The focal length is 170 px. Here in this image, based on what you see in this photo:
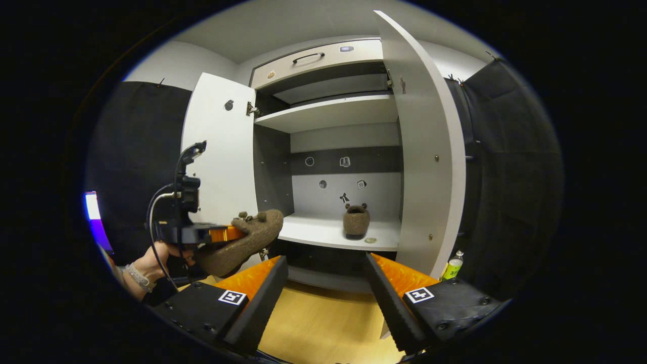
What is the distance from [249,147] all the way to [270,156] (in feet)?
0.407

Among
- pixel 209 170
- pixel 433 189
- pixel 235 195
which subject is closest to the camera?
pixel 433 189

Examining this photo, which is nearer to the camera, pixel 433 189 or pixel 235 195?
pixel 433 189

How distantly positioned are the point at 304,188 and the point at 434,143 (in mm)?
656

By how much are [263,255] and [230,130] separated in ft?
1.681

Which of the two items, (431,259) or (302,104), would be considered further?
(302,104)

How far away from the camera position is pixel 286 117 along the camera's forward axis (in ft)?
1.657

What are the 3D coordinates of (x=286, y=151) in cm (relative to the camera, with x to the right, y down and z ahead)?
(-17.6, -18.5, 73.3)

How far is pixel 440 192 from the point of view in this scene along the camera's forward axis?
0.147 meters

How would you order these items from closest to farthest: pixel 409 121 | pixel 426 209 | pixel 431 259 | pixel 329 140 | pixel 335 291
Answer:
1. pixel 431 259
2. pixel 426 209
3. pixel 409 121
4. pixel 335 291
5. pixel 329 140

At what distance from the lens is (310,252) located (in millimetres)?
705

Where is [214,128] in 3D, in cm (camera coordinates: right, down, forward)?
(-31.4, -18.6, 35.6)

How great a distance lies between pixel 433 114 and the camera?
0.135 meters

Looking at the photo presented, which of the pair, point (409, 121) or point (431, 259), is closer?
point (431, 259)

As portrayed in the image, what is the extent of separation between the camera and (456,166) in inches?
4.36

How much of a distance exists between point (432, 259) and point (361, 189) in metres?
0.539

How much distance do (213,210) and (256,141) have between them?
321 mm

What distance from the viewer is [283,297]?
1.561ft

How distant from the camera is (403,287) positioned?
0.077m

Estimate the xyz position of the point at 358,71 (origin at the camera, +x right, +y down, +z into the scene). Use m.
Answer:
(0.119, -0.452, 0.418)

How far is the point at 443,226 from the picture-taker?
0.129 meters

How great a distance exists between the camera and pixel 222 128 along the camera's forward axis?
0.383 metres

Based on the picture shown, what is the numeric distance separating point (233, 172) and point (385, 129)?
59.7 centimetres
